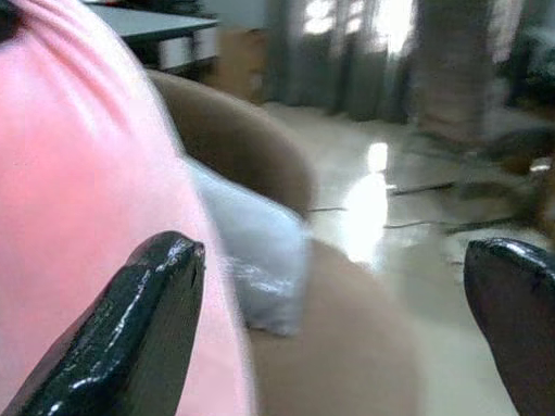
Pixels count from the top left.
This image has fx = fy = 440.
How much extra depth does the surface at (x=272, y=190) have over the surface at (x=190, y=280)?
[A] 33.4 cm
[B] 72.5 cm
[B]
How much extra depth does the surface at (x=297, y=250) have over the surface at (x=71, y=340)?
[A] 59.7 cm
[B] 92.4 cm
[A]
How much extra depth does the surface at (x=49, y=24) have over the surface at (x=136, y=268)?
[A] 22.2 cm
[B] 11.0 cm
[B]
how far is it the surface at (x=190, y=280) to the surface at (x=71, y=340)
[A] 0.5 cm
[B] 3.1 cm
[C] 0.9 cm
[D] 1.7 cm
[B]
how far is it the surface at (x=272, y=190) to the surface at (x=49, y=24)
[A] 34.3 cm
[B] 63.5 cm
[B]
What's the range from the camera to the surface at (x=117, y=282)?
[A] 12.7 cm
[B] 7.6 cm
[B]
